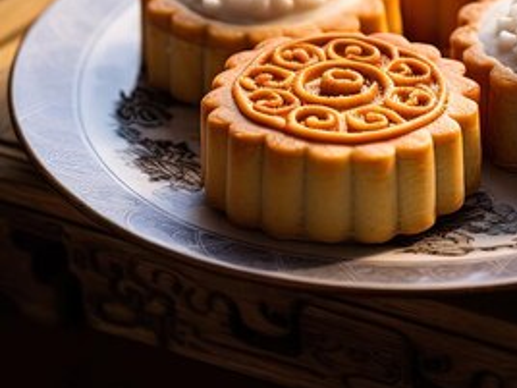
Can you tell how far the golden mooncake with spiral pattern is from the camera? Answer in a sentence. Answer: That's 26.6 in.
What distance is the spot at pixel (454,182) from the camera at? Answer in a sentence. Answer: It's about 27.2 in away.
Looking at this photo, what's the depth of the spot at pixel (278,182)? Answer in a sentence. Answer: The spot at pixel (278,182) sits about 26.5 in away.
